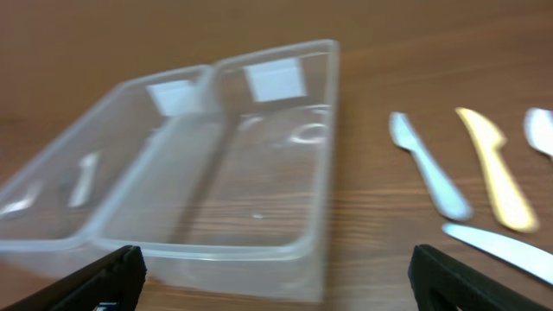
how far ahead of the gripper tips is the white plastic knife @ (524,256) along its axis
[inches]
~3.5 inches

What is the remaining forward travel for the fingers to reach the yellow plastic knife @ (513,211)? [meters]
~0.126 meters

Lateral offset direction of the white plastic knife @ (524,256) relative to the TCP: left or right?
right

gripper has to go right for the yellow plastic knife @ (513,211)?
yes

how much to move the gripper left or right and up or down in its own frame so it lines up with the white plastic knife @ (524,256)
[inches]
7.4 inches right, 3.4 inches down

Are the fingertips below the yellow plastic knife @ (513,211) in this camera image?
yes

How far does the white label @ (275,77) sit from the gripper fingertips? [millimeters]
~366 millimeters

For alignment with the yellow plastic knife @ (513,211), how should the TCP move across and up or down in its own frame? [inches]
8.1 inches right, 2.8 inches down

